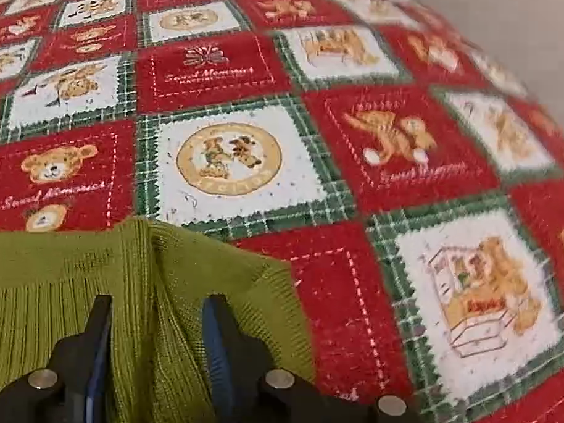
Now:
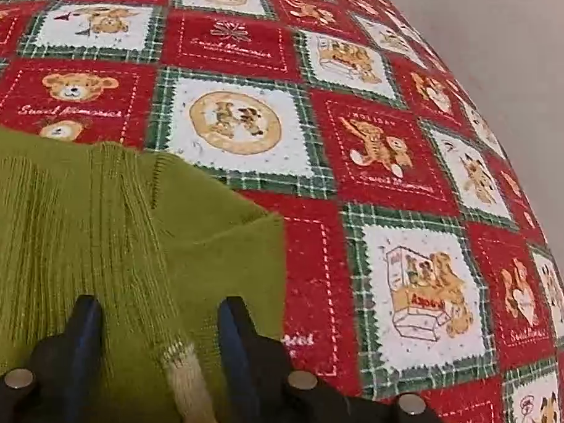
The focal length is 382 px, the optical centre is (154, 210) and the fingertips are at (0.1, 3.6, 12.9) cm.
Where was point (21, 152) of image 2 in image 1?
[8, 254]
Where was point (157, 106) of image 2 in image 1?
[141, 164]
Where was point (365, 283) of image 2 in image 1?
[410, 306]
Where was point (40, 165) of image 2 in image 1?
[29, 265]
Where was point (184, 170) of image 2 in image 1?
[179, 236]
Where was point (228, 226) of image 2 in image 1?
[236, 291]
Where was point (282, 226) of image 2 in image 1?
[301, 269]
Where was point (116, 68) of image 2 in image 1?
[92, 133]
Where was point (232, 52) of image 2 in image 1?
[212, 78]
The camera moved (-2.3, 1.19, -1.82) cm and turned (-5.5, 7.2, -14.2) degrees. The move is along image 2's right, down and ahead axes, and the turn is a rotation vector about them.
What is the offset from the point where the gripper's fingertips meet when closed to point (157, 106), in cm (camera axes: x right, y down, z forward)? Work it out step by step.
In image 1: (141, 164)
Lens distortion: small
Corrected for the turn = (141, 164) rotated by (5.5, -7.2, 14.2) degrees = (109, 118)
Disparity in x = 109 - 157 = -48 px
Pixels from centre = 109 - 154 = -45 px
Depth = (focal length * move right - pixels from centre * move ahead) / disparity = (382 * (-2.3) - (-45) * (-1.82)) / (-48) = (-878.6 - 81.9) / (-48) = -960.5 / (-48) = 20.0 cm
Right of the camera ≈ 0.2 cm
Down from the camera ≈ -5.6 cm
Offset = (right, down, depth) - fingertips = (0.2, -5.6, 20.0) - (0.1, 3.6, 12.9) = (0.1, -9.2, 7.1) cm
If I closed now, would that point be between the fingertips? no
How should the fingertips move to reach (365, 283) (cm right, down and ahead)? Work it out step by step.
In image 1: (410, 306)
Lens distortion: too large to triangulate
Estimated depth ≈ 14.3 cm
Right of the camera ≈ 9.0 cm
Down from the camera ≈ 3.1 cm
Offset = (right, down, depth) - fingertips = (9.0, 3.1, 14.3) - (0.1, 3.6, 12.9) = (8.9, -0.5, 1.4) cm
If I closed now, would that point be between the fingertips? no
